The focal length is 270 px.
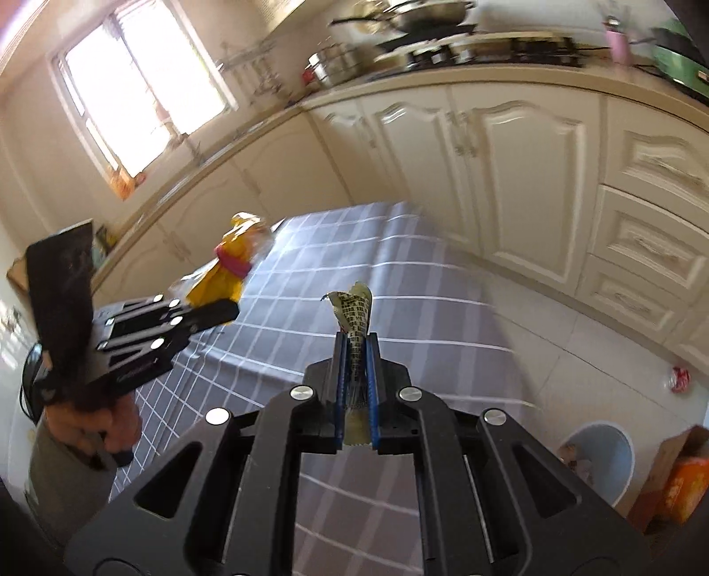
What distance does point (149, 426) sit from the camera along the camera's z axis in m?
0.230

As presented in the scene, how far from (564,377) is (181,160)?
2.116 meters

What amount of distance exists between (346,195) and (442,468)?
151.3cm

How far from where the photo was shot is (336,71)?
3.952 feet

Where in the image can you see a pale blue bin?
(598,461)

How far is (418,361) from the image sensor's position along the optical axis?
0.584 ft

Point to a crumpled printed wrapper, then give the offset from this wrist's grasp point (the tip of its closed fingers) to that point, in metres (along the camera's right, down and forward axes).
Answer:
(352, 310), offset (-0.003, -0.020, -0.003)

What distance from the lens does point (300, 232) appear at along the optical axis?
0.368 meters

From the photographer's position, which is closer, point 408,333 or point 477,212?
point 408,333

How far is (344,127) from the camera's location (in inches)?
41.24

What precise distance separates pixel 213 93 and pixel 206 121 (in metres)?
0.207

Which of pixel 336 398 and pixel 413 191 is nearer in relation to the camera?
pixel 336 398

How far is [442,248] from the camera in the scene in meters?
0.251

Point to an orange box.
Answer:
(683,488)

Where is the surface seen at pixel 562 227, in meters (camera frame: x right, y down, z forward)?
(0.578, -0.130, 0.599)

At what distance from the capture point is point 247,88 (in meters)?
1.369

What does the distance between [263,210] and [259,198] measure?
0.063 meters

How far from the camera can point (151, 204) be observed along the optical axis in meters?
1.309

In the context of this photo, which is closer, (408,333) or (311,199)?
(408,333)

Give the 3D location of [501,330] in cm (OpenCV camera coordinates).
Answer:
(10.7, 4.1, 17.8)
